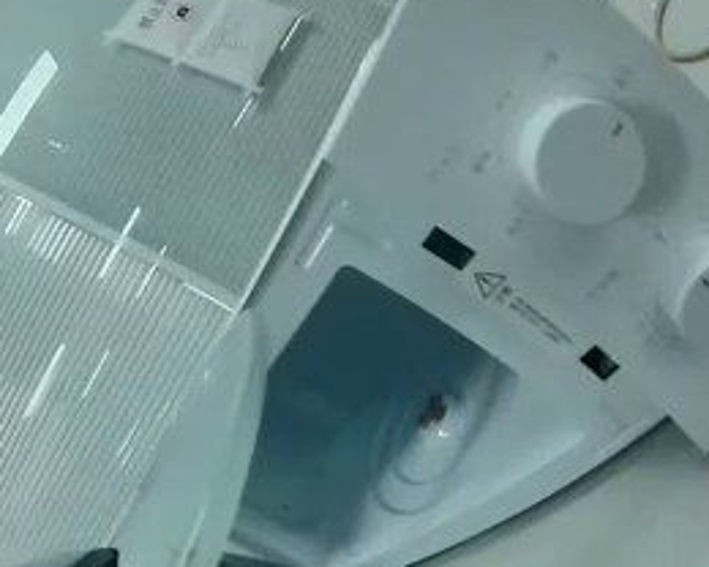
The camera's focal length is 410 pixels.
real distance the point at (42,339) to the point at (44,53) (cm) = 85.9
closest between the point at (467,194) and the point at (113,20) = point at (467,194)
the point at (342,17) camera depth (cm) = 117.3
the point at (312,113) z distance from camera (cm) = 109.8
the point at (44,53) z distance from camera (cm) = 91.3
distance from camera to the point at (42,339) (cm) = 80.2
the point at (39,276) distance from viewpoint (cm) = 82.3
